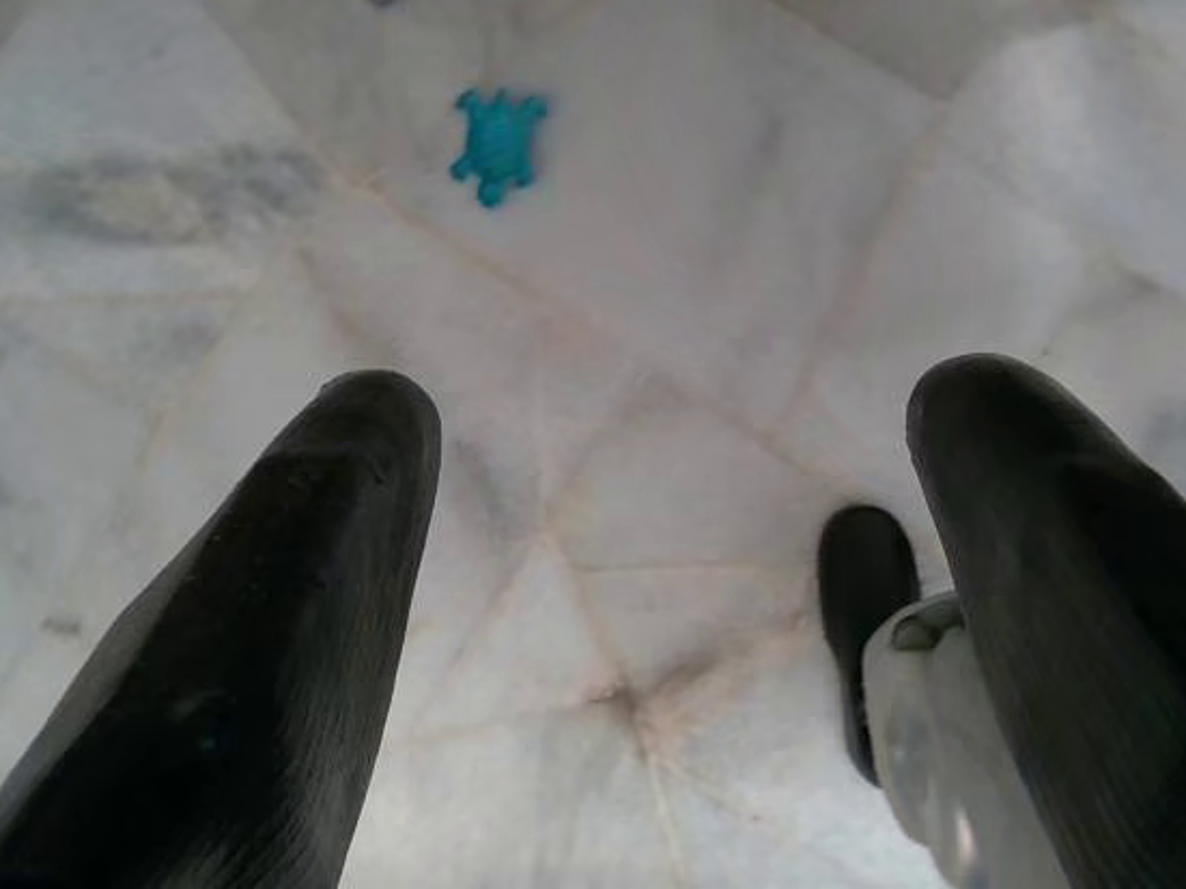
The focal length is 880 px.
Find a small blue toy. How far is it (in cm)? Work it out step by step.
Position in the image: (498, 156)
Edges: (492, 208), (504, 92)
Size in the image = √((504 − 492)² + (208 − 92)²) = 117 px
Physical size ≈ 8.9 cm
Depth = focal length × physical size ÷ size in the image = 880 × 8.9 ÷ 117 = 66.9 cm
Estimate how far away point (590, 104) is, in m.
0.675
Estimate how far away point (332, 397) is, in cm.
9.0
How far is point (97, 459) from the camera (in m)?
0.705
